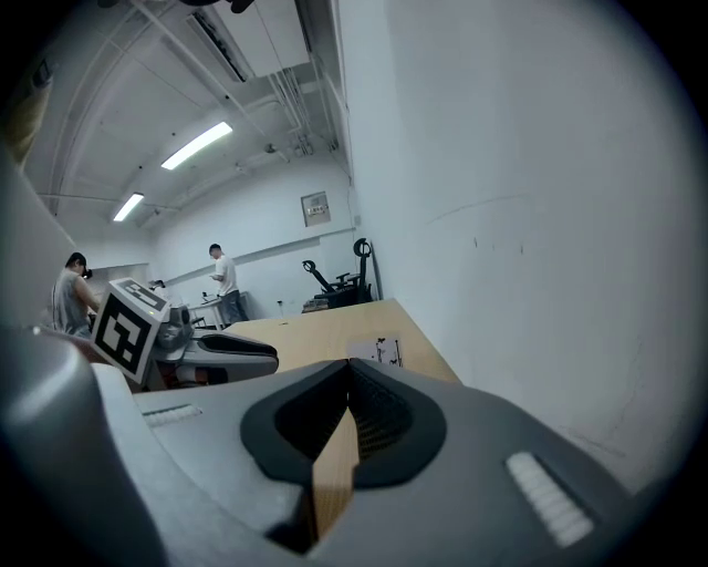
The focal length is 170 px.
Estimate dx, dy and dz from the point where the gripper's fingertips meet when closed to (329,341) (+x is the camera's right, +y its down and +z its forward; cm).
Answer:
(-6.4, 16.2, 43.4)

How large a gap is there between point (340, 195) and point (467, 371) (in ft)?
9.382

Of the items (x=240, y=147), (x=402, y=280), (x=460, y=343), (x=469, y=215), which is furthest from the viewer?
(x=240, y=147)

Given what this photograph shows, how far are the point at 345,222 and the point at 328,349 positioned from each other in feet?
8.147

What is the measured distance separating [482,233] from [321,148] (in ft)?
10.645

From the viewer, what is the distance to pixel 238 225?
2.774 m

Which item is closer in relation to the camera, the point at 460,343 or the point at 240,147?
the point at 460,343

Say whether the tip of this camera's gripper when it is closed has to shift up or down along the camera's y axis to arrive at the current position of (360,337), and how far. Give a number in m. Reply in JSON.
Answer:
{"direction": "down", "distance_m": 0.140}

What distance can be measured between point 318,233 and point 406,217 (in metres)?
2.493

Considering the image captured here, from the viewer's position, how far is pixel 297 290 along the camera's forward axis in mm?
3010

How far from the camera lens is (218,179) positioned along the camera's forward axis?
2489mm

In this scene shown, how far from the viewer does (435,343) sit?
37.8cm

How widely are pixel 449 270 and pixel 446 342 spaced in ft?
0.533

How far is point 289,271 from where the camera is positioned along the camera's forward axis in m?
2.956

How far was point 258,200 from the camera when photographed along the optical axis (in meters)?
2.683

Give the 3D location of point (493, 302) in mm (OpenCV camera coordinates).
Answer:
(173, 30, 165)

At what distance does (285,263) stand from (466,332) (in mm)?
3036

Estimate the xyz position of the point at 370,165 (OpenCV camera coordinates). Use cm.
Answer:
(10.1, -57.3, 76.5)

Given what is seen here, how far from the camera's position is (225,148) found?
1933 mm

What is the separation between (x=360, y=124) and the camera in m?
0.708

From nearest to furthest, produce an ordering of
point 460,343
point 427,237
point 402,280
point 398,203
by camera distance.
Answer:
point 460,343
point 427,237
point 398,203
point 402,280

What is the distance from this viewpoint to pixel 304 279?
2.971 meters

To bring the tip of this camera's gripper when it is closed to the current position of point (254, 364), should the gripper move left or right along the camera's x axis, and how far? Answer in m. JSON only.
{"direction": "left", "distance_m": 0.085}

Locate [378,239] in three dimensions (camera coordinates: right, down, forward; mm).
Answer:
(186, -247, 1071)

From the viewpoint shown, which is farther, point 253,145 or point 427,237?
point 253,145

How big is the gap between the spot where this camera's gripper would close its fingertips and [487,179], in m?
0.221

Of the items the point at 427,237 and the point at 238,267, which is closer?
the point at 427,237
